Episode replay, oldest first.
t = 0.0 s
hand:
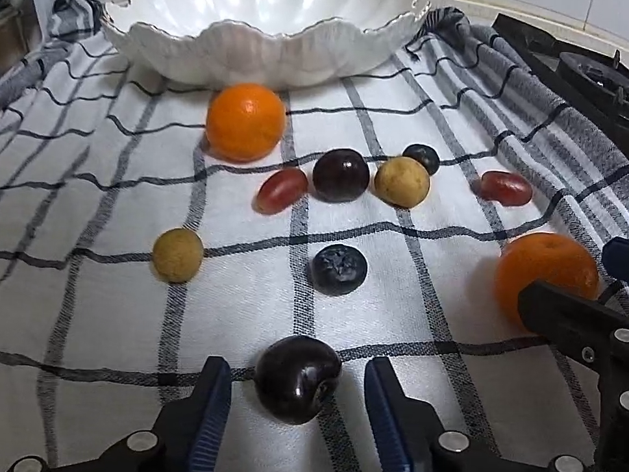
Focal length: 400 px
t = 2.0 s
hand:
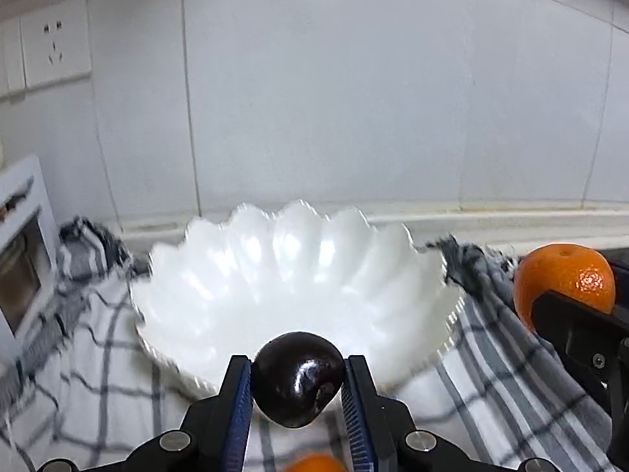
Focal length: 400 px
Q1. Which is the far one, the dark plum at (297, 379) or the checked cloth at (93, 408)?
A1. The checked cloth.

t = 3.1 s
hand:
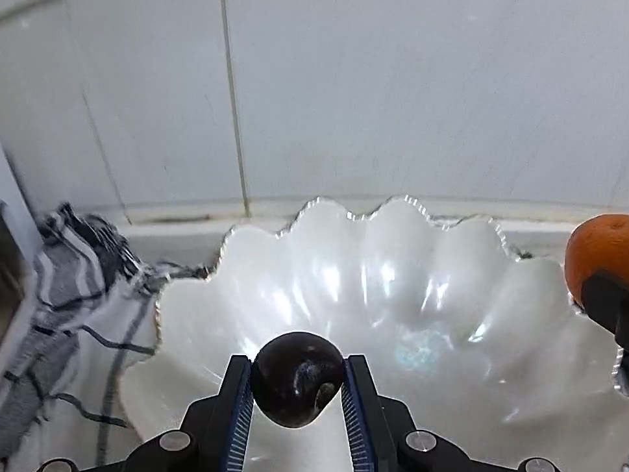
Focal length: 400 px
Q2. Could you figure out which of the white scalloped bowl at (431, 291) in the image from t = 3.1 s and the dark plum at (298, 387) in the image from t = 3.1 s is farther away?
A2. The white scalloped bowl.

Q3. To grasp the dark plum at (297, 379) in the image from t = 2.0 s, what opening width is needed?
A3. 0.026m.

